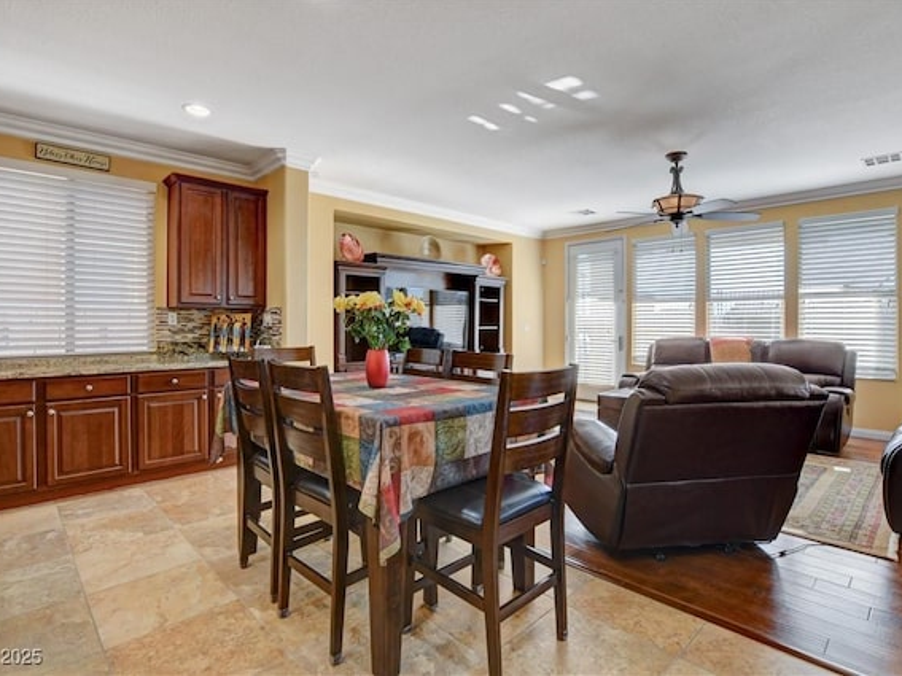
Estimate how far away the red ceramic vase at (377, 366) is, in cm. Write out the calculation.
Endpoints: (377, 348), (377, 388)
Actual size ≈ 19.1 cm
Size in the image = 388 − 348 = 40 px
Focal length ≈ 500 px
Distance from the camera = focal length × actual size / size in the image = 500 × 19.1 / 40 = 238.8 cm
